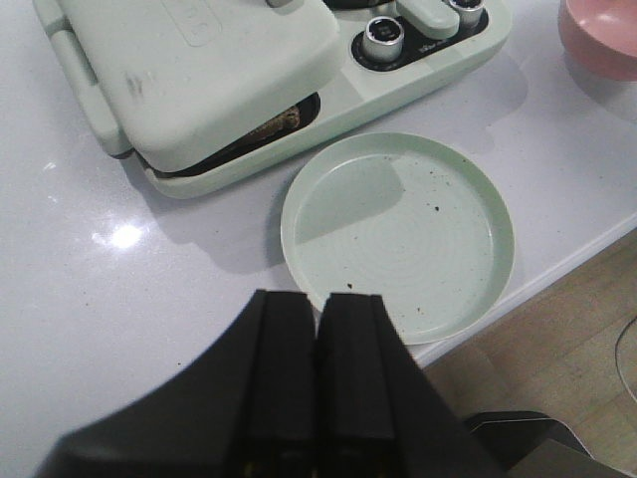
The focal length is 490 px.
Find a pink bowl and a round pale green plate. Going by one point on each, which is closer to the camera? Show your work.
Pink bowl: pixel (607, 54), depth ≈ 45.0 cm
Round pale green plate: pixel (392, 216), depth ≈ 40.8 cm
Compare the depths: 40.8 < 45.0
Answer: round pale green plate
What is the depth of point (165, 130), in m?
0.32
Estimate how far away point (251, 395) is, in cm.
7.8
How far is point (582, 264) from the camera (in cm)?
40.6
